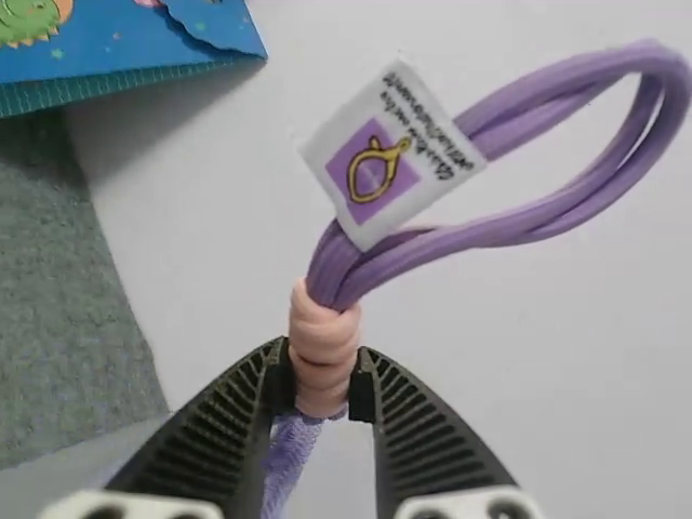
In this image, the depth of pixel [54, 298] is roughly 0.375 meters.
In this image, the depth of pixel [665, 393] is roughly 0.313 meters.
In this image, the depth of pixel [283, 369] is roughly 0.107 meters.
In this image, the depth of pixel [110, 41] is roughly 0.385 meters.
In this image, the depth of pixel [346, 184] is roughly 0.088 meters.
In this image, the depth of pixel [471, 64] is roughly 0.381 meters.
